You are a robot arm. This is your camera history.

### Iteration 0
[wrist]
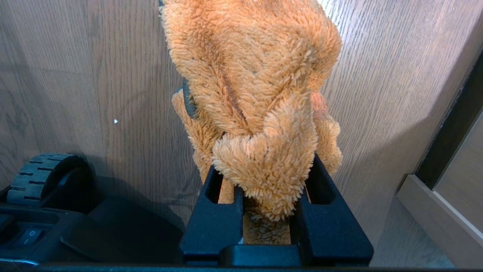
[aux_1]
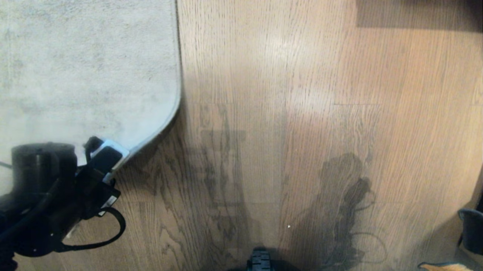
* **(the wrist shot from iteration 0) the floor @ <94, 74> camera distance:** 37 centimeters

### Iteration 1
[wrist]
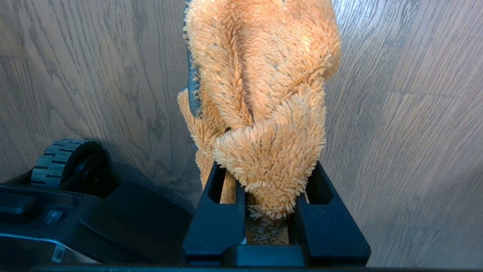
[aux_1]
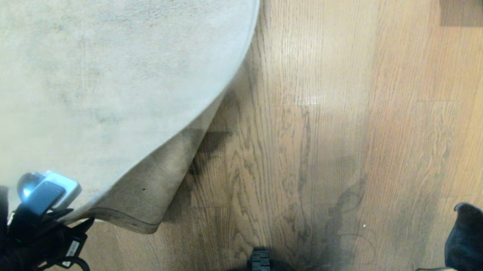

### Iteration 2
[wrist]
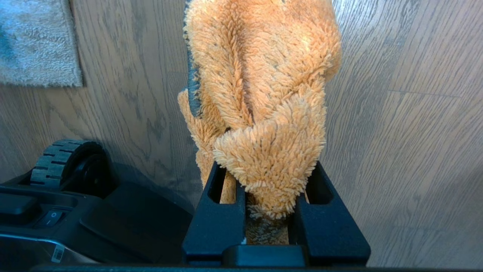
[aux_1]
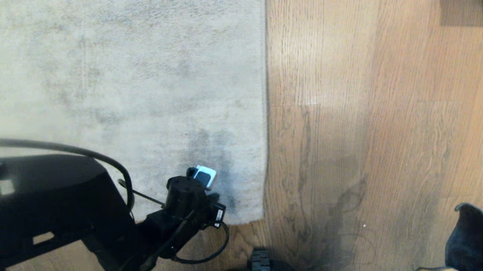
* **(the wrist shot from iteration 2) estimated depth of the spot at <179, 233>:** 46 centimeters
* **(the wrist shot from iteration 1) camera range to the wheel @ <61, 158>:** 39 centimeters
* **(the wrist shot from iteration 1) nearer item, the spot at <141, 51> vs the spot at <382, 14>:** The spot at <382, 14>
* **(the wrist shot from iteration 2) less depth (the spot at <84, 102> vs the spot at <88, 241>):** The spot at <88, 241>
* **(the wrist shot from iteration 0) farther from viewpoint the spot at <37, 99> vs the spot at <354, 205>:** The spot at <354, 205>
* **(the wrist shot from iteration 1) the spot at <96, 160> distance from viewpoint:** 46 centimeters
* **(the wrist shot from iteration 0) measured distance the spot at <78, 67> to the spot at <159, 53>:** 13 centimeters
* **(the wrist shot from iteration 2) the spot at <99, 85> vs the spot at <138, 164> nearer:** The spot at <99, 85>
